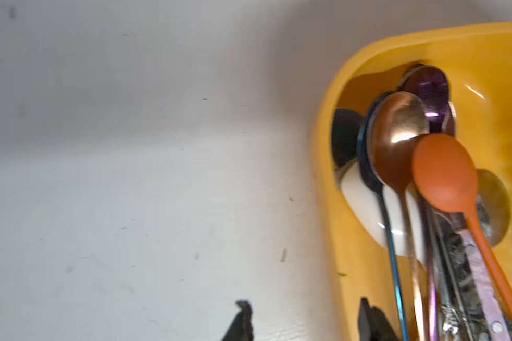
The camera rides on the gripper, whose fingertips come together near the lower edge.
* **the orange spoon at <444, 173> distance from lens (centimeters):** 20.5
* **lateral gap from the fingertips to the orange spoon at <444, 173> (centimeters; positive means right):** 8.1
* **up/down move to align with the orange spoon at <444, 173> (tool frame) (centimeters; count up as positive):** -2.8
